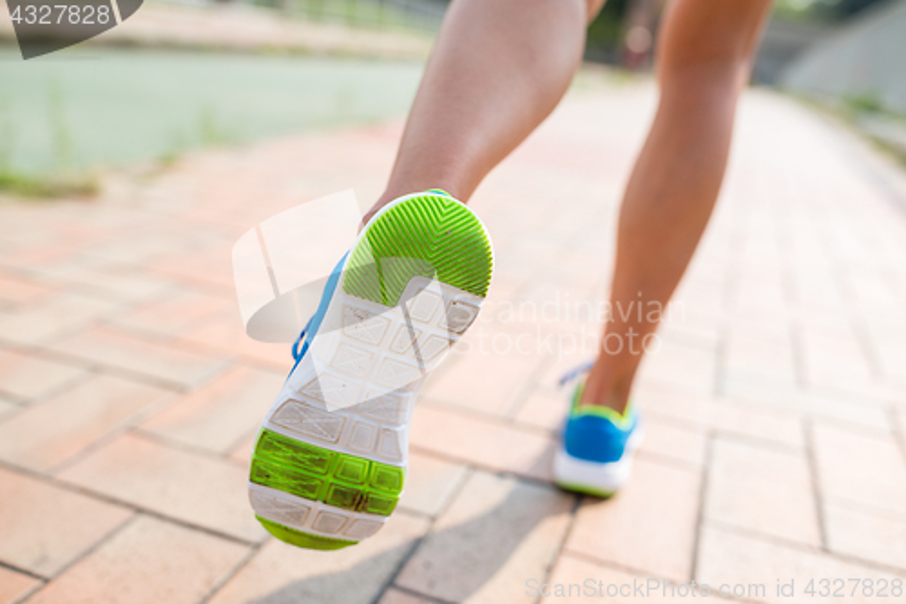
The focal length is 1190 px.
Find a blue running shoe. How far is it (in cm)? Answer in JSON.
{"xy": [368, 372], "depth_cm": 78.0}
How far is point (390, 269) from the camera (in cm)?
75.7
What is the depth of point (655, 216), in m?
1.00
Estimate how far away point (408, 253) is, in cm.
75.2
